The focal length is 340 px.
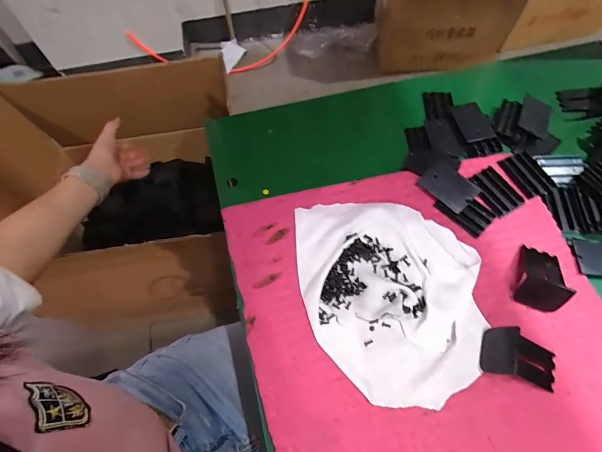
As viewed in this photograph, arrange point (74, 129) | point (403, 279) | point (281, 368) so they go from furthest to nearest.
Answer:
point (74, 129) > point (403, 279) > point (281, 368)

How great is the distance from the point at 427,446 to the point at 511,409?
7.8cm

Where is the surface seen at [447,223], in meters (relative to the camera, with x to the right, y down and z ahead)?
(0.151, -0.002, 0.350)

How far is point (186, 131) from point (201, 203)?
21.6 centimetres

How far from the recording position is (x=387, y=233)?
0.341 metres

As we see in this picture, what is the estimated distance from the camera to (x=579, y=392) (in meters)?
0.275

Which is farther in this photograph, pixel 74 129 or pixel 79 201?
pixel 74 129

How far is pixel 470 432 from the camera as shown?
266 millimetres

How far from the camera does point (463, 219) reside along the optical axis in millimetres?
348

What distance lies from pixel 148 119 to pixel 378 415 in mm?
963

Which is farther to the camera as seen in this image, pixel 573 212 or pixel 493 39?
pixel 493 39

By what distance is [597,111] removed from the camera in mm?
412

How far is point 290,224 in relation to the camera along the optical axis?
1.165ft

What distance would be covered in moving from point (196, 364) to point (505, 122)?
1.714ft

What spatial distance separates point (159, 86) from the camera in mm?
849

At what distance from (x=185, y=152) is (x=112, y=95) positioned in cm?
30.3

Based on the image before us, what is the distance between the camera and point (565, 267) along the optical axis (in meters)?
0.324

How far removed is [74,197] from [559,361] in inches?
24.19

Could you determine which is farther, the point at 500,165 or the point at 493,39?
the point at 493,39

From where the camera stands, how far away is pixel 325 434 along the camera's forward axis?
0.268 meters

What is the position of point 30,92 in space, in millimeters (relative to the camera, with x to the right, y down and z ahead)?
(-658, -321, 859)

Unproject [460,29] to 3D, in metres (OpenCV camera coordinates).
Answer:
(0.607, -0.740, 1.326)

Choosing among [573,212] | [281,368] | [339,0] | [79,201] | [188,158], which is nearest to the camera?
[281,368]
